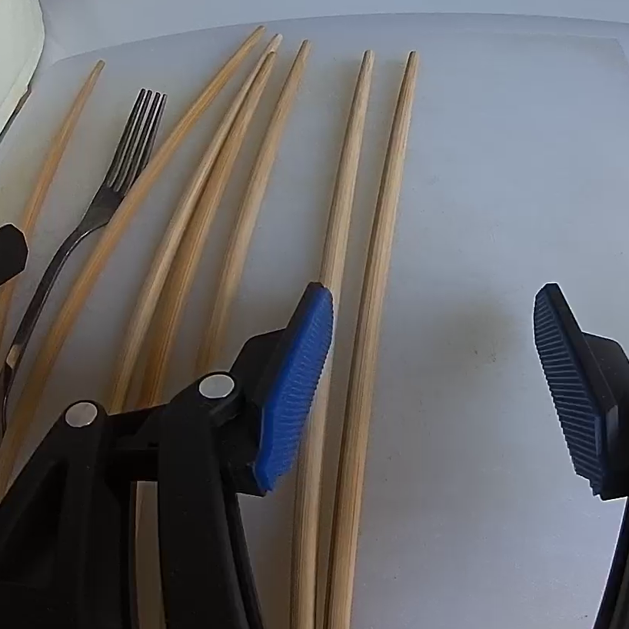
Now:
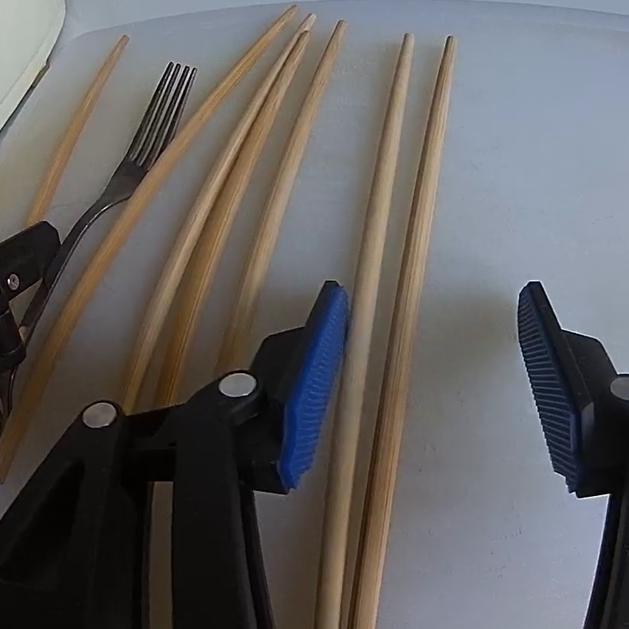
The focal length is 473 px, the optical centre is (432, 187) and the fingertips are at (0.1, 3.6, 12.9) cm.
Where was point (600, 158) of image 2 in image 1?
[562, 167]
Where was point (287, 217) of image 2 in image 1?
[254, 237]
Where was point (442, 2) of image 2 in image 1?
[406, 16]
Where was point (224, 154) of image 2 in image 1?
[195, 176]
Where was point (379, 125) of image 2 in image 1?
[340, 144]
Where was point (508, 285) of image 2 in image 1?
[469, 295]
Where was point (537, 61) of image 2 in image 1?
[500, 72]
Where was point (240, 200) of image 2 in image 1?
[210, 222]
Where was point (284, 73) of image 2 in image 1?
[251, 95]
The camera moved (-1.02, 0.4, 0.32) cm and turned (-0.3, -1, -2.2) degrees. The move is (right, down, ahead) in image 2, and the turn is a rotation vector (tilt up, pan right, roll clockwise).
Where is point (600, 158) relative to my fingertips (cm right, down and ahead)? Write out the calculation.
In image 1: (562, 167)
Lens distortion: too large to triangulate
Depth by eye: about 15.7 cm
Right of the camera: about 5.9 cm
Down from the camera: about -1.0 cm
Offset = (right, down, depth) - fingertips = (5.9, -1.0, 15.7) - (0.1, 3.6, 12.9) = (5.8, -4.6, 2.8) cm
Would the fingertips close on that exact spot? no
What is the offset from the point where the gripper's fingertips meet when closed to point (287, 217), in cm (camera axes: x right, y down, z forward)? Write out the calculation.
In image 1: (254, 237)
Lens distortion: too large to triangulate
Depth by eye: about 14.6 cm
Right of the camera = (x - centre x) * depth / focal length = (287 - 432) * 14.6 / 473 = -4.5 cm
Down from the camera = (y - centre y) * depth / focal length = (217 - 187) * 14.6 / 473 = 0.9 cm
Offset = (right, down, depth) - fingertips = (-4.5, 0.9, 14.6) - (0.1, 3.6, 12.9) = (-4.6, -2.7, 1.7) cm
Would the fingertips close on that exact spot? no
